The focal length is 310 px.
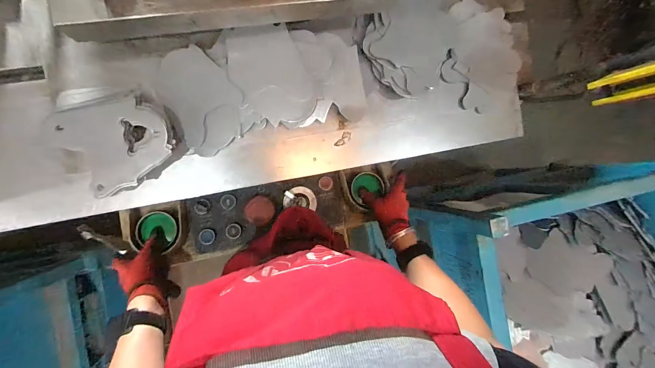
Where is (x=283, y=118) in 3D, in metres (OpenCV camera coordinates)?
(-0.076, -0.113, 0.528)

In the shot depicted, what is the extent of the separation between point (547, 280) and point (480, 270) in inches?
8.68

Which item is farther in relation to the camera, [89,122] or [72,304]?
[72,304]

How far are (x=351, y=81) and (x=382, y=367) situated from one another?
1.438 feet

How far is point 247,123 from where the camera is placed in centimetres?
52.1

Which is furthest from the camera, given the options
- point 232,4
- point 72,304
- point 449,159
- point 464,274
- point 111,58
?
point 449,159

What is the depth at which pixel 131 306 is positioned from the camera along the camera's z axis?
44.8 cm

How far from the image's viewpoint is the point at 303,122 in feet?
1.769

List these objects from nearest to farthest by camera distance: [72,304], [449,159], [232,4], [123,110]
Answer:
[232,4] < [123,110] < [72,304] < [449,159]

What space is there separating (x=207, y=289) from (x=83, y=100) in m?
0.368

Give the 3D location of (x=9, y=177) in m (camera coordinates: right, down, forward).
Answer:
(-0.489, -0.010, 0.469)

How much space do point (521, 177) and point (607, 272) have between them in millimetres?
440

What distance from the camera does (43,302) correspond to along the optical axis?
0.738m

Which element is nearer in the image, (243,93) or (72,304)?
(243,93)

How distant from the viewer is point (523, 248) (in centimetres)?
75.3

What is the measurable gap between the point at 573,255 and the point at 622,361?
27.0cm

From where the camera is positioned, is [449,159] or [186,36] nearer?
[186,36]

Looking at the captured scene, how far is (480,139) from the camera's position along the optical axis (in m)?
0.638

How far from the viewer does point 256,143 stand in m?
0.533

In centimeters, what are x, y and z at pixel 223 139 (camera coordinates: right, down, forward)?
(-17.9, -7.6, 52.3)

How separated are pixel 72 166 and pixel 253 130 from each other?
0.280 meters

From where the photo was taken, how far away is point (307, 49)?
19.81 inches

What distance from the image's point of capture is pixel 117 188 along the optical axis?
1.473 ft
